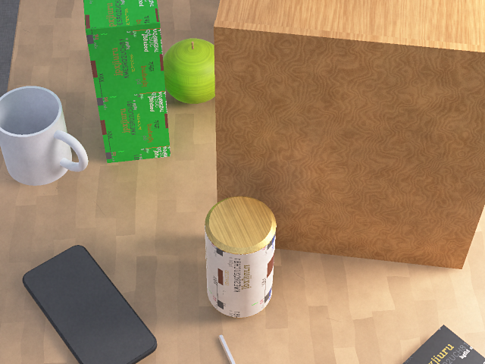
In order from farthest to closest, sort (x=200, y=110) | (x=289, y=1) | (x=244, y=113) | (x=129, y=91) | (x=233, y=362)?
(x=200, y=110) → (x=129, y=91) → (x=233, y=362) → (x=244, y=113) → (x=289, y=1)

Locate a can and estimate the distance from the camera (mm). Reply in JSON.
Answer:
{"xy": [239, 255], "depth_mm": 842}

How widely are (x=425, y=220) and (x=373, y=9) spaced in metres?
0.243

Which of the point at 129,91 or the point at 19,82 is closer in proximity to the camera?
the point at 129,91

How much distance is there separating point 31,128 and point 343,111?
41.7 cm

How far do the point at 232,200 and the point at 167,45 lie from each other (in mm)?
369

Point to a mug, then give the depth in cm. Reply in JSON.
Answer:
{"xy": [42, 147], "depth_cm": 99.2}

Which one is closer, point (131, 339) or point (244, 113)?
point (244, 113)

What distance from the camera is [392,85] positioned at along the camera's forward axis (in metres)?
0.778

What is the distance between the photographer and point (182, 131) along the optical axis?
3.569 feet

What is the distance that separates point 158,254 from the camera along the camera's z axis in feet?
3.216

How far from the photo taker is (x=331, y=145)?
0.847 metres

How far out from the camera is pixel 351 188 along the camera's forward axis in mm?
891

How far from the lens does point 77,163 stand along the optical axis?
39.95 inches

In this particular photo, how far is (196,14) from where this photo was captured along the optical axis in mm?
1214

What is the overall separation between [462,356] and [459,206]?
14.3 centimetres

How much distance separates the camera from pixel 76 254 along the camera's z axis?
96.9cm

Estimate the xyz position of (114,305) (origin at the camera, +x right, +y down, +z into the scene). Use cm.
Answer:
(-12.8, 12.3, 93.2)

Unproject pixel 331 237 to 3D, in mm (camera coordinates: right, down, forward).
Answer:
(92, 57, 958)
